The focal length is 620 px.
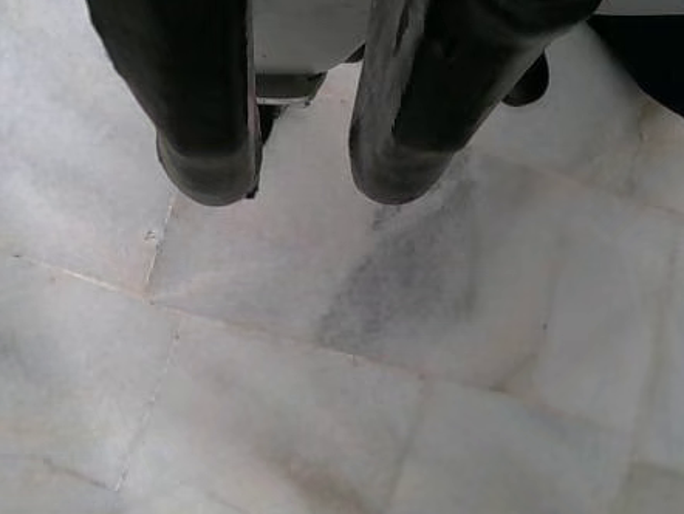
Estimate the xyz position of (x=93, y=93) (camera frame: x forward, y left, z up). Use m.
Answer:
(0.557, 0.237, 0.156)

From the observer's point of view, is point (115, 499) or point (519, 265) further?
point (519, 265)

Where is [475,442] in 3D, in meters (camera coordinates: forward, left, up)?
(0.670, -0.143, -0.198)

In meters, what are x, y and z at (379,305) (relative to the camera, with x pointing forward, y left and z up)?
(0.636, -0.038, -0.050)

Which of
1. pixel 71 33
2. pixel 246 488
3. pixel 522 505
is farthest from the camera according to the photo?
pixel 522 505

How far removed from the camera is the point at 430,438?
2.158 ft

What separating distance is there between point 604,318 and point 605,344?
3.0 centimetres

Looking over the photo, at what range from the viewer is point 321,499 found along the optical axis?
0.63 metres

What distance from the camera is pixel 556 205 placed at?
0.68m

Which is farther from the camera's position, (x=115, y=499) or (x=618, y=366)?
(x=618, y=366)

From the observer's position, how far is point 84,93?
555 mm

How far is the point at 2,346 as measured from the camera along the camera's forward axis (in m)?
0.55

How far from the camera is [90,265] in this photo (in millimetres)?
567

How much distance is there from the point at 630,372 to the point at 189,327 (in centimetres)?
49.3

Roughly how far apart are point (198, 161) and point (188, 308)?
533 millimetres

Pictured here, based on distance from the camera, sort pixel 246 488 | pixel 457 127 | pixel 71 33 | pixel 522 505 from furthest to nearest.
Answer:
pixel 522 505, pixel 246 488, pixel 71 33, pixel 457 127

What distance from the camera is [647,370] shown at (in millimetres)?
718

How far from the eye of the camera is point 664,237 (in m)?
0.71

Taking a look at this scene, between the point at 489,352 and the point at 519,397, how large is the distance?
62 mm

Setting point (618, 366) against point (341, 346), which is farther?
point (618, 366)

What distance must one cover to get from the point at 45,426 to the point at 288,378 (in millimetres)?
241

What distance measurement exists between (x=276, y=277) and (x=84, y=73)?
27.0cm

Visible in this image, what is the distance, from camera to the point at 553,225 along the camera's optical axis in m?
0.68
